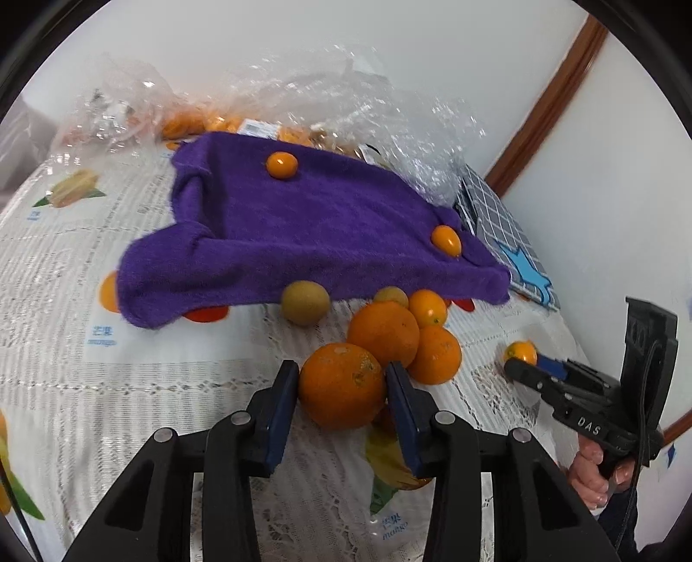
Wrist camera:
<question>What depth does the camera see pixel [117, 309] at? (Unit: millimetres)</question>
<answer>~106 millimeters</answer>
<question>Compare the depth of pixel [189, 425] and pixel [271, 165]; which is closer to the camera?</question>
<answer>Pixel [189, 425]</answer>
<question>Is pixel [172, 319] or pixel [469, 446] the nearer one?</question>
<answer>Pixel [469, 446]</answer>
